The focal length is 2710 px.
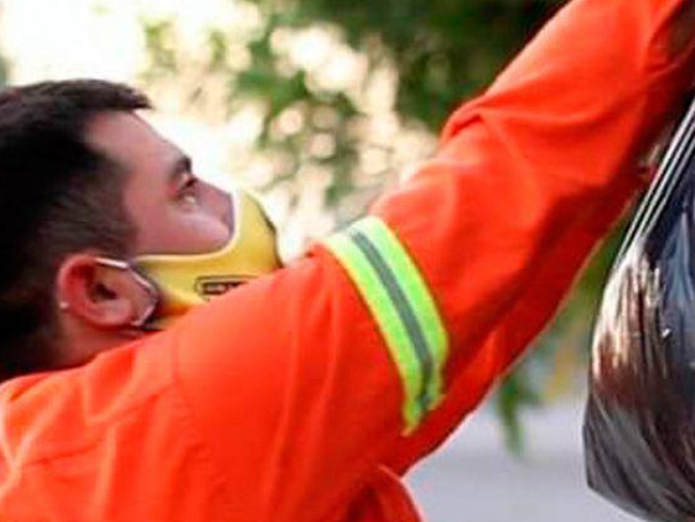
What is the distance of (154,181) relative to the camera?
2.19 meters

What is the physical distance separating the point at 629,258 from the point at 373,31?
17.3 ft

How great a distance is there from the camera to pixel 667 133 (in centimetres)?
210

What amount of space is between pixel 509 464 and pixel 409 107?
1365 inches

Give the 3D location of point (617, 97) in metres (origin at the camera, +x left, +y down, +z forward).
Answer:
(-0.20, -0.12, 1.97)

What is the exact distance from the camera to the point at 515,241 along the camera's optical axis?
195cm

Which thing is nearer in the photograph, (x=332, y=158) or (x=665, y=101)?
(x=665, y=101)

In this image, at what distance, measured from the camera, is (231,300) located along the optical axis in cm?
201

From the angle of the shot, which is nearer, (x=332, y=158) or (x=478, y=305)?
(x=478, y=305)

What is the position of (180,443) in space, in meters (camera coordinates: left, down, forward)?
(0.12, 0.13, 2.00)

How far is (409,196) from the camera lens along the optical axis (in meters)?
1.97

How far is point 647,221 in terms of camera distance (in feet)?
6.96

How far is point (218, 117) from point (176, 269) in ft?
17.1

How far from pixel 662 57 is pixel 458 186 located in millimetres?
184

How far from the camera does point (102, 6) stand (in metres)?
7.46

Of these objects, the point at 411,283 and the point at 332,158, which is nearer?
the point at 411,283

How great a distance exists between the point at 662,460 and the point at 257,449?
1.02ft

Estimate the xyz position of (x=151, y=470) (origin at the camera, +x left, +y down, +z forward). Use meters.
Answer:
(0.14, 0.15, 2.01)

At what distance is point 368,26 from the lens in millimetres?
7335

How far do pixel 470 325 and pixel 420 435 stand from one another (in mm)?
436

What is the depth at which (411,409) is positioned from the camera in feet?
6.60
